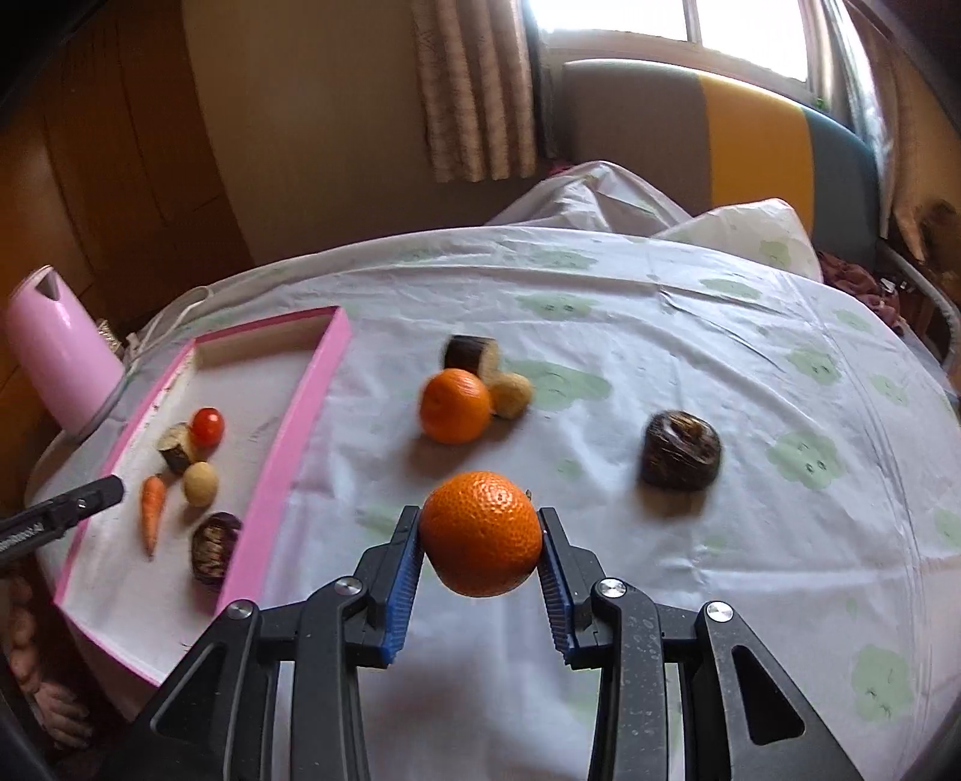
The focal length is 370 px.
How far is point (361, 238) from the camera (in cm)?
130.0
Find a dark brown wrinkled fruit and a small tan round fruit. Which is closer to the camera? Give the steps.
Dark brown wrinkled fruit: at (682, 446), depth ~ 15.9 cm
Small tan round fruit: at (512, 392), depth ~ 20.6 cm
Comparison: 15.9 < 20.6
Closer: dark brown wrinkled fruit
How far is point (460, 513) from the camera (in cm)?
10.1
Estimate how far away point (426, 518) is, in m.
0.107
